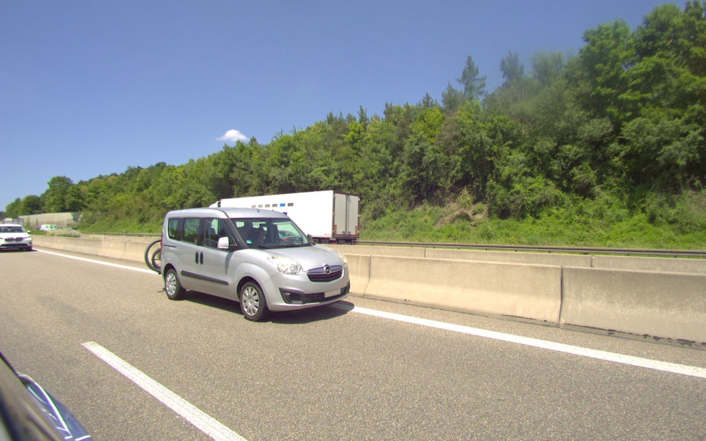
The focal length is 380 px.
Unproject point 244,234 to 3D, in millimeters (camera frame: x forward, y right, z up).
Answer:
(7861, -2287, -299)

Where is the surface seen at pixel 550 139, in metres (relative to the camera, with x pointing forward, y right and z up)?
(31.30, 16.41, 6.54)

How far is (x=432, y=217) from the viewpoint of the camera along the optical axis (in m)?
37.9

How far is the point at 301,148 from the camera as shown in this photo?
56363 mm

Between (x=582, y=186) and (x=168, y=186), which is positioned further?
(x=168, y=186)

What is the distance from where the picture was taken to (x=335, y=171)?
158 ft

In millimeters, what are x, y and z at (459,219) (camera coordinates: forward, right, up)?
(35386, 10031, 61)

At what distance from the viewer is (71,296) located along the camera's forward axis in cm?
816

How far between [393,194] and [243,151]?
35986 mm

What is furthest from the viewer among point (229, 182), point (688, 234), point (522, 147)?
point (229, 182)

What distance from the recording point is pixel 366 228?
76.9 feet

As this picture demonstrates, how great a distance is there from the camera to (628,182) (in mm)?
28900

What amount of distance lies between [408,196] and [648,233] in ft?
71.6

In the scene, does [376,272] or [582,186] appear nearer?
[376,272]

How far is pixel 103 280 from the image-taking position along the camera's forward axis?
10.7 metres

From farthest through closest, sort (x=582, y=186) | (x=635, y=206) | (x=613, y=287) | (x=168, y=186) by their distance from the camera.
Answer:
(x=168, y=186)
(x=582, y=186)
(x=635, y=206)
(x=613, y=287)

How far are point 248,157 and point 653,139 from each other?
181 feet

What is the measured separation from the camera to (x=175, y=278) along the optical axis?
7353 mm

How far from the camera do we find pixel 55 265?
595 inches

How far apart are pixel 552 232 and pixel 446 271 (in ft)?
83.5

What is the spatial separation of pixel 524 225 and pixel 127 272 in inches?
1127

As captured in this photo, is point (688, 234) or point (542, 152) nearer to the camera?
point (688, 234)

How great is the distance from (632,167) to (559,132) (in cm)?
632
